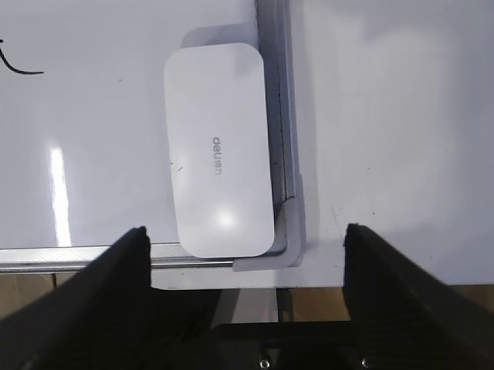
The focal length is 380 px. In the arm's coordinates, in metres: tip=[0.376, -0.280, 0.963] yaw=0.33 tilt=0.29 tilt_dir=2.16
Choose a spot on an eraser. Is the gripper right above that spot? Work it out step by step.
Eraser: pixel (218, 181)
Going straight down, the gripper lands at: (255, 188)
Error right in the image ≈ -0.023 m
Error up in the image ≈ 0.004 m
Image right, in the arm's axes = (cos(yaw), sin(yaw)) = (cos(0.33), sin(0.33)) = (0.946, 0.324)
Image up, in the arm's axes = (-sin(yaw), cos(yaw)) = (-0.324, 0.946)
Move = error right * image right + error up * image up = -0.023 * (0.946, 0.324) + 0.004 * (-0.324, 0.946) = (-0.023, -0.004) m
New position = tip + move = (0.376, -0.280) + (-0.023, -0.004) = (0.353, -0.284) m
Distance to move = sqrt((-0.023)^2 + (-0.004)^2) = 0.023 m
Lined up (within 0.02 m)? 0.023 >= 0.02, so no
